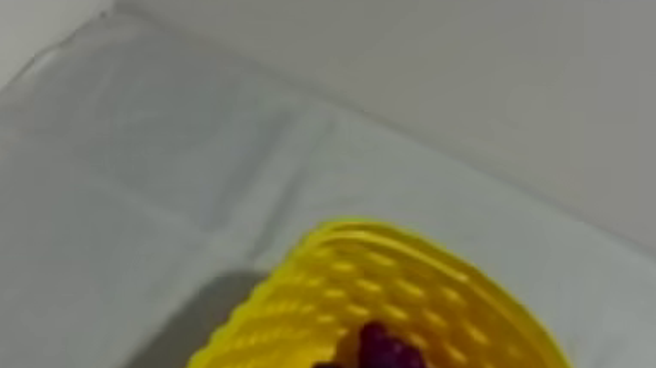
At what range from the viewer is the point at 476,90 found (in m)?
0.634

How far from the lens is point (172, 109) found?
1.952ft

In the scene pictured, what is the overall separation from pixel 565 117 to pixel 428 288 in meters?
0.288

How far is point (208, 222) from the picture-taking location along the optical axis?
510mm

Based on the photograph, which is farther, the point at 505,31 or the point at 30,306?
the point at 505,31

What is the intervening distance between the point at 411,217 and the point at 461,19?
0.190 m

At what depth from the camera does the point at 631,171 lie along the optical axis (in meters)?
0.629

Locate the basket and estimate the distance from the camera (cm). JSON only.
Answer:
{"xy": [275, 322], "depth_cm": 38.9}

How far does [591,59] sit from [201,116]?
0.365 m

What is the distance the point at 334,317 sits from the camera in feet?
1.436

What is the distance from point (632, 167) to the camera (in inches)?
24.63

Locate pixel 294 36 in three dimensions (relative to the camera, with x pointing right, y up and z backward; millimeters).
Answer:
(-34, 148, -659)

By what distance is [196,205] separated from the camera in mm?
519

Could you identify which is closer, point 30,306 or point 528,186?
point 30,306

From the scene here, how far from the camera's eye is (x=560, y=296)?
58.3cm

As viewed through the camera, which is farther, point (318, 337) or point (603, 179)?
point (603, 179)

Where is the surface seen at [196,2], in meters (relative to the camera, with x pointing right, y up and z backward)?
(-0.136, 0.189, -0.666)

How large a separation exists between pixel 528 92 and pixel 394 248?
28.5cm
